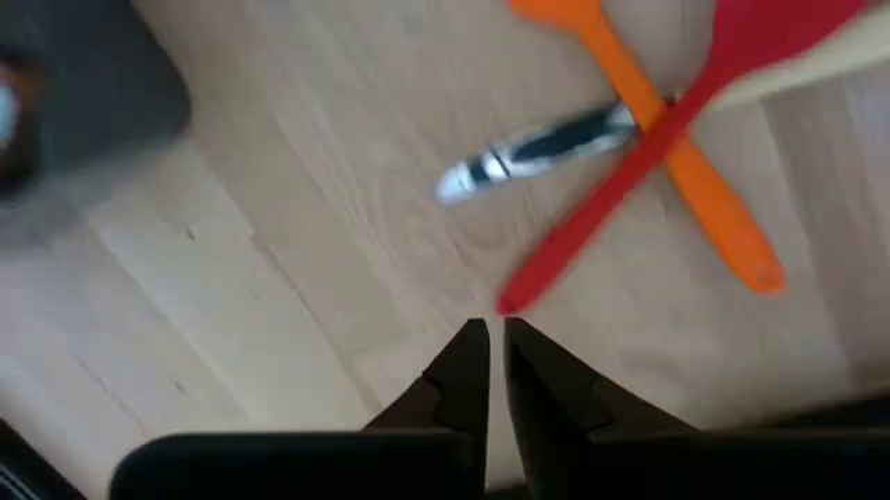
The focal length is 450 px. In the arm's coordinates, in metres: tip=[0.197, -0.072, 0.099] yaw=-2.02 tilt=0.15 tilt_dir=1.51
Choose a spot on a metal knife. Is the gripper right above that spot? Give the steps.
Metal knife: pixel (541, 146)
Where the gripper would land: (504, 201)
Offset right in the picture ~ 0.016 m
Offset up in the picture ~ 0.027 m
Picture right, in the arm's axes = (cos(yaw), sin(yaw)) = (cos(-2.02), sin(-2.02)) = (-0.434, -0.901)
Picture up, in the arm's axes = (-sin(yaw), cos(yaw)) = (0.901, -0.434)
Move = offset right * picture right + offset up * picture up = 0.016 * (-0.434, -0.901) + 0.027 * (0.901, -0.434) = (0.017, -0.026) m
Target = tip + move = (0.197, -0.072) + (0.017, -0.026) = (0.214, -0.098) m
Distance to move = sqrt(0.017**2 + (-0.026)**2) = 0.031 m
Lined up (within 0.02 m)? 0.031 >= 0.02, so no
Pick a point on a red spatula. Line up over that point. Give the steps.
Red spatula: pixel (611, 188)
Where the gripper would land: (504, 201)
Offset right in the picture ~ 0.046 m
Offset up in the picture ~ 0.010 m
Picture right, in the arm's axes = (cos(yaw), sin(yaw)) = (cos(-2.02), sin(-2.02)) = (-0.434, -0.901)
Picture up, in the arm's axes = (-sin(yaw), cos(yaw)) = (0.901, -0.434)
Move = offset right * picture right + offset up * picture up = 0.046 * (-0.434, -0.901) + 0.010 * (0.901, -0.434) = (-0.011, -0.046) m
Target = tip + move = (0.197, -0.072) + (-0.011, -0.046) = (0.186, -0.118) m
Distance to move = sqrt((-0.011)**2 + (-0.046)**2) = 0.047 m
Already lined up (within 0.02 m)? 0.047 >= 0.02, so no
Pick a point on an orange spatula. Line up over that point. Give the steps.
Orange spatula: pixel (696, 195)
Where the gripper would land: (504, 201)
Offset right in the picture ~ 0.081 m
Offset up in the picture ~ 0.009 m
Picture right, in the arm's axes = (cos(yaw), sin(yaw)) = (cos(-2.02), sin(-2.02)) = (-0.434, -0.901)
Picture up, in the arm's axes = (-sin(yaw), cos(yaw)) = (0.901, -0.434)
Move = offset right * picture right + offset up * picture up = 0.081 * (-0.434, -0.901) + 0.009 * (0.901, -0.434) = (-0.027, -0.077) m
Target = tip + move = (0.197, -0.072) + (-0.027, -0.077) = (0.170, -0.149) m
Distance to move = sqrt((-0.027)**2 + (-0.077)**2) = 0.082 m
Already lined up (within 0.02 m)? 0.082 >= 0.02, so no
